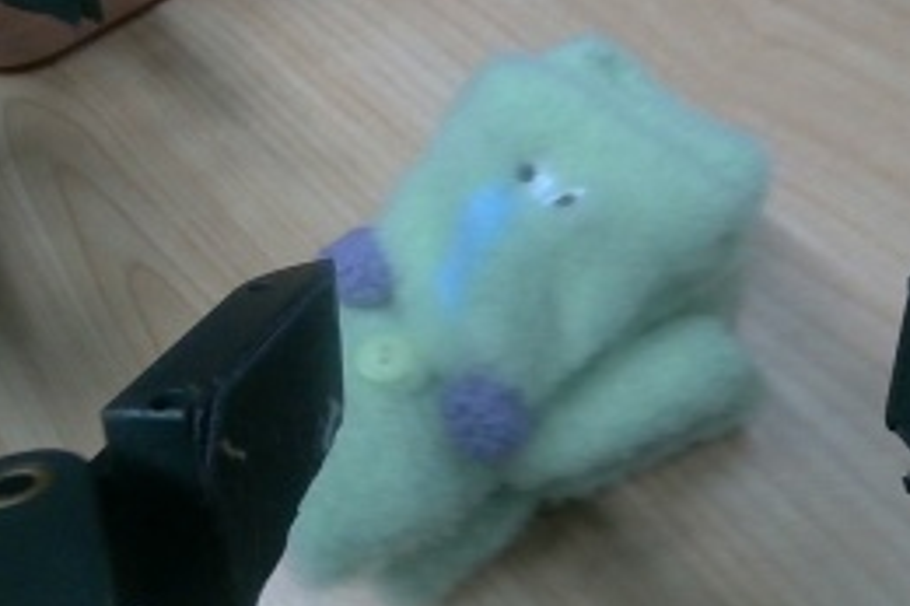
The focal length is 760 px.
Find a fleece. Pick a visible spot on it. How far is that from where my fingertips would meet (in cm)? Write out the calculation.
Where the fingertips would meet: at (601, 320), depth ≈ 11.2 cm
Fleece: at (554, 313), depth ≈ 14.2 cm
Ahead = object depth − fingertip depth = 14.2 − 11.2 = 3.0 cm
Right of the fingertips ≈ -0.6 cm
Down from the fingertips ≈ 0.0 cm
Total distance = √(ahead² + right² + down²) = √(3.0² + (-0.6)² + 0.0²) = 3.1 cm
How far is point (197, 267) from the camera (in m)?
0.202
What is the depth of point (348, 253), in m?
0.156
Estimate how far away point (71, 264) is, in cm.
20.7
